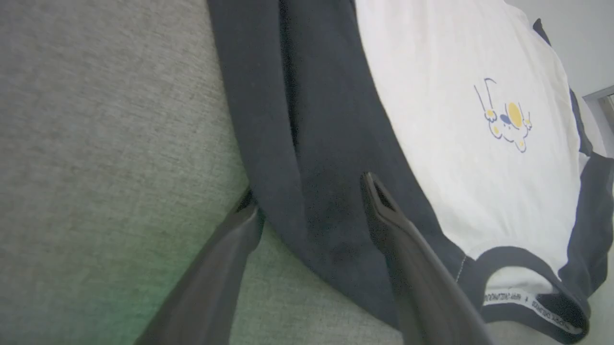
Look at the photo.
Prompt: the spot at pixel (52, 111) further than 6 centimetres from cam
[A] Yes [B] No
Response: A

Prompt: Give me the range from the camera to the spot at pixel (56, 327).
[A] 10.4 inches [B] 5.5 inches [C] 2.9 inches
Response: C

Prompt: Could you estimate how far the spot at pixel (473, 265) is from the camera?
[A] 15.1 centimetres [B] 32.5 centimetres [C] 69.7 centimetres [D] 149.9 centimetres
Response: A

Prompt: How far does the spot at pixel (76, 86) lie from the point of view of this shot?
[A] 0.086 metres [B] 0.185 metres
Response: A

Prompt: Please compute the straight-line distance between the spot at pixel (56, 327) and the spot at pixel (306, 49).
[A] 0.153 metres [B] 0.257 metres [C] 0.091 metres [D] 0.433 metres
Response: A

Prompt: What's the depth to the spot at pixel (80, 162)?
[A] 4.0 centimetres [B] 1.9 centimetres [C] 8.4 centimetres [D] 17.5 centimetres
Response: C

